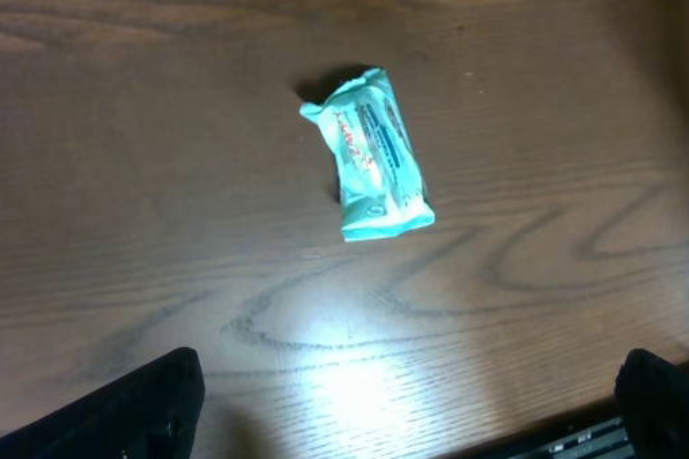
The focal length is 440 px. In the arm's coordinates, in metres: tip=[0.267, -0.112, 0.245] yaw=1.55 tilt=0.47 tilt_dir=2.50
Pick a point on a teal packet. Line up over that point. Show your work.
Teal packet: pixel (368, 154)
Where the gripper would land: (312, 234)
Gap right in the picture ≈ 0.035 m
Gap up in the picture ≈ 0.060 m
Picture right, in the arm's axes = (cos(yaw), sin(yaw)) = (cos(1.55), sin(1.55)) = (0.021, 1.000)
Picture up, in the arm's axes = (-sin(yaw), cos(yaw)) = (-1.000, 0.021)
Move = gap right · picture right + gap up · picture up = 0.035 · (0.021, 1.000) + 0.060 · (-1.000, 0.021) = (-0.059, 0.036) m
New position = tip + move = (0.267, -0.112) + (-0.059, 0.036) = (0.208, -0.076) m
Length of the move = √((-0.059)² + 0.036²) = 0.069 m
Lined up before moving (within 0.02 m)? 0.069 ≥ 0.02, so no
